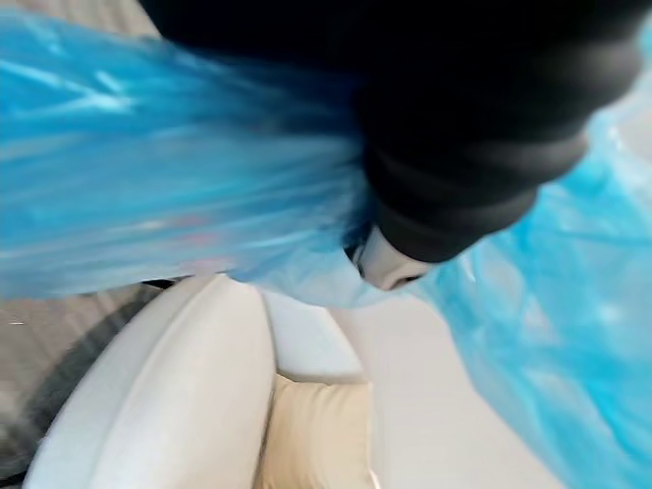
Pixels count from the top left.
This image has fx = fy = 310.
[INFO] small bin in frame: no
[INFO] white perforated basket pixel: no white perforated basket in this image
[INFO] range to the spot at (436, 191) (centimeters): 8.4
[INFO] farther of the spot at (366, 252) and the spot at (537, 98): spot at (366, 252)
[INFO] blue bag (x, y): (154, 173)
